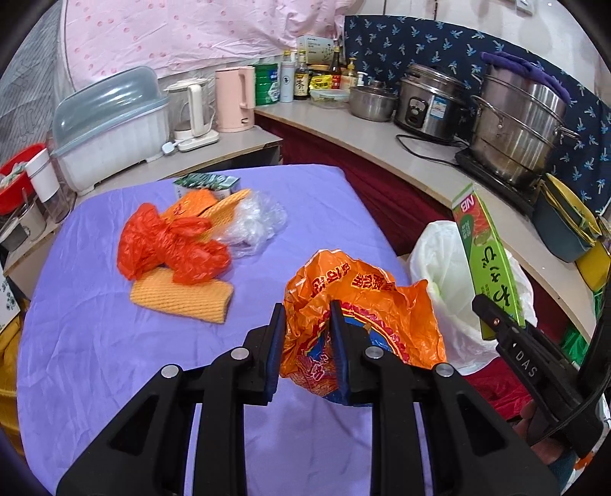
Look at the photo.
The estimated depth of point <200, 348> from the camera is 8.7 inches.
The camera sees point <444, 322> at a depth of 9.8 inches.
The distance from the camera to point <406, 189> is 20.6 inches.
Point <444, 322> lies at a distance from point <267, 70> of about 38.6 inches.
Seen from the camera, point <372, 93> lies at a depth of 26.7 inches.
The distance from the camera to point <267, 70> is 28.4 inches.
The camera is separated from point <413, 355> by 4.6 inches.
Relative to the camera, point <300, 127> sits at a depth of 26.0 inches.
